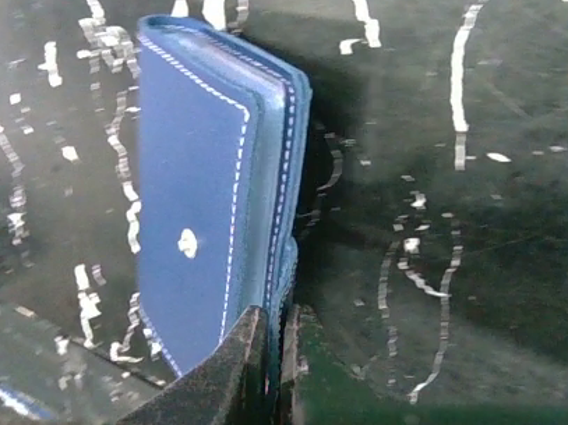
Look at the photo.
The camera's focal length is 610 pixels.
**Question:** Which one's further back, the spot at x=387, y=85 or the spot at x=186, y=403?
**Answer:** The spot at x=387, y=85.

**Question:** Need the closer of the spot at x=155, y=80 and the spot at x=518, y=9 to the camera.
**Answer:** The spot at x=518, y=9.

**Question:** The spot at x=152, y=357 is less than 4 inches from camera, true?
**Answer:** Nope.

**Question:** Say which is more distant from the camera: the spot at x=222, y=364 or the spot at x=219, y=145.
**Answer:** The spot at x=219, y=145.

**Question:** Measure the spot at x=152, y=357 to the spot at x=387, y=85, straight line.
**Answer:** 6.5 inches.

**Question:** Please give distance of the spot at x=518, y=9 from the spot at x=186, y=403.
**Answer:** 4.5 inches.

